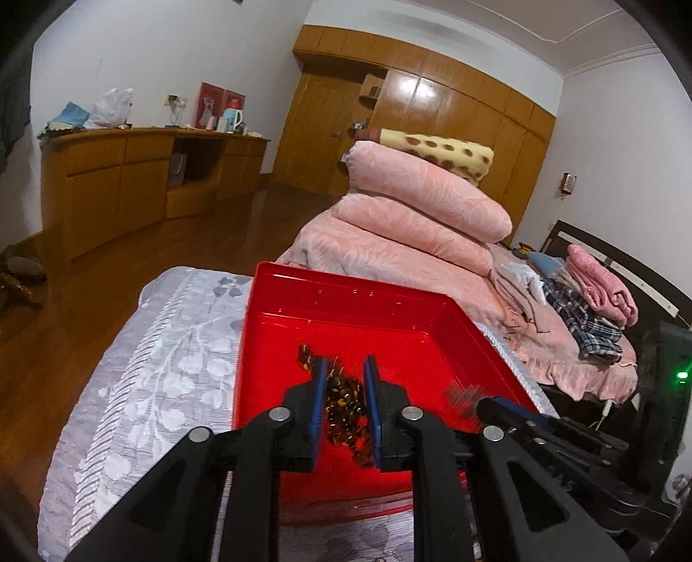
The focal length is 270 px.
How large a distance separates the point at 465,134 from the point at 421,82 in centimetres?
85.1

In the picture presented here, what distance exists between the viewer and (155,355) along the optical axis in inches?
7.51

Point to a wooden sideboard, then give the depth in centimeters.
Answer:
(130, 182), 98.6 centimeters

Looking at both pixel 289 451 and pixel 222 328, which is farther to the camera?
pixel 222 328

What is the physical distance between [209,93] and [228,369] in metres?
2.615

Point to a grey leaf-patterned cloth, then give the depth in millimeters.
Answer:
(143, 381), 164 millimeters

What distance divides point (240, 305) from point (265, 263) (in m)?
0.072

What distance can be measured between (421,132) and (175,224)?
2.801 m

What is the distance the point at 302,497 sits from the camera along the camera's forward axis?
0.457ft

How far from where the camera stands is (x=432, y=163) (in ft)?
2.738

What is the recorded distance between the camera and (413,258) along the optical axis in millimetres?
855

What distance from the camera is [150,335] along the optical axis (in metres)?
0.206

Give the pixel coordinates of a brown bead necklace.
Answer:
(344, 402)

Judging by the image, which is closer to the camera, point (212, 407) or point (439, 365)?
point (212, 407)

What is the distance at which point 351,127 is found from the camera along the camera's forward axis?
299.9 centimetres

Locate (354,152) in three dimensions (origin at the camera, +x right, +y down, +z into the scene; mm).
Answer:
(29, -487, 818)

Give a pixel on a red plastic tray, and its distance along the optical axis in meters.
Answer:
[346,303], 0.311 meters

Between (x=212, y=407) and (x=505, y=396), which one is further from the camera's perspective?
(x=505, y=396)

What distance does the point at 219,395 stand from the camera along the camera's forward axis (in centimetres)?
18.8

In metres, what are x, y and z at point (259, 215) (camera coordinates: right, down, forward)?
(-0.734, -0.673, 2.095)

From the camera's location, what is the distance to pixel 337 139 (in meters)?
3.258
